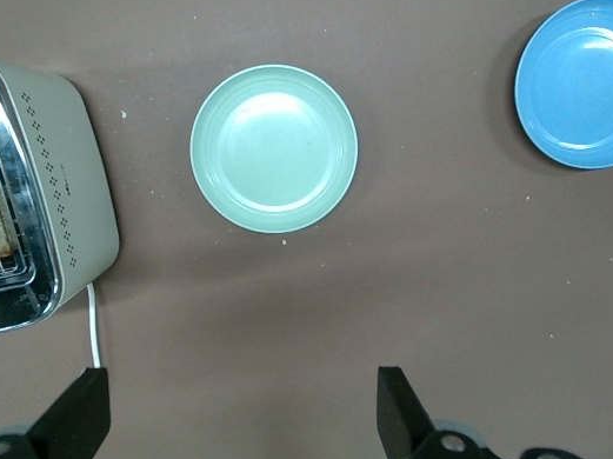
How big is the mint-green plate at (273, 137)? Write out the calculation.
Real size ~ 19.9 cm
Edges: (274, 65), (274, 232)
Size in pixels = 232 - 65 = 167 px
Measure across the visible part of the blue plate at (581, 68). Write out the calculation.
Real size ~ 19.3 cm
Edges: (580, 0), (580, 167)
Size in pixels = 167 - 0 = 167 px
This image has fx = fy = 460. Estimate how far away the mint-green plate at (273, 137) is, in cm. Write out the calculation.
Depth = focal length * real size / size in pixels = 460 * 19.9 / 167 = 54.8 cm
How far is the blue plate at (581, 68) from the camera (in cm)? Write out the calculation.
Depth = focal length * real size / size in pixels = 460 * 19.3 / 167 = 53.2 cm
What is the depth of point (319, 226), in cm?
58.0
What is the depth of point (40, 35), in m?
0.543
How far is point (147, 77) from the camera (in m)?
0.551
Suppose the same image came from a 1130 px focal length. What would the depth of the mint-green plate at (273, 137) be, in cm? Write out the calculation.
Depth = focal length * real size / size in pixels = 1130 * 19.9 / 167 = 134.7 cm
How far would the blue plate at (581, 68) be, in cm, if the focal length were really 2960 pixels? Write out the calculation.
Depth = focal length * real size / size in pixels = 2960 * 19.3 / 167 = 342.1 cm
